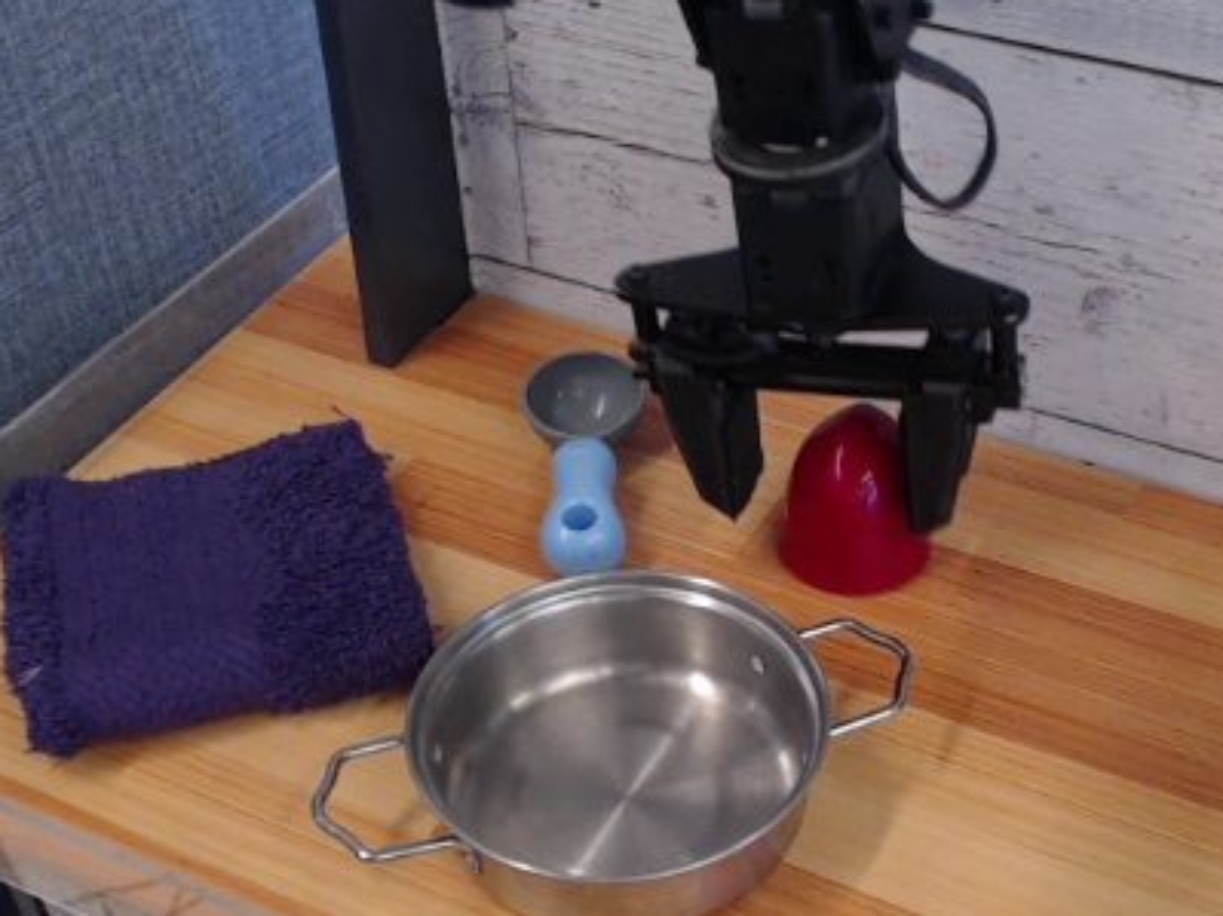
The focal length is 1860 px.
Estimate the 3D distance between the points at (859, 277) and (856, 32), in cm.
5.7
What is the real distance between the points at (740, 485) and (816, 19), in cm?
14.5
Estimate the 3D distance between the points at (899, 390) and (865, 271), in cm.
3.5
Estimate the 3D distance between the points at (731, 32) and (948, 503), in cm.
13.2
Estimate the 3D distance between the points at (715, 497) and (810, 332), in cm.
6.7
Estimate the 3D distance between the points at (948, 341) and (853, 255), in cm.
3.6
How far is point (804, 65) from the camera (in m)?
0.39
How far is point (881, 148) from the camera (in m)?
0.41
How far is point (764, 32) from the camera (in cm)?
39.1
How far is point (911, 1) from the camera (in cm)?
40.8
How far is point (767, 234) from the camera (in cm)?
42.9
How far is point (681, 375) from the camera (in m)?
0.47
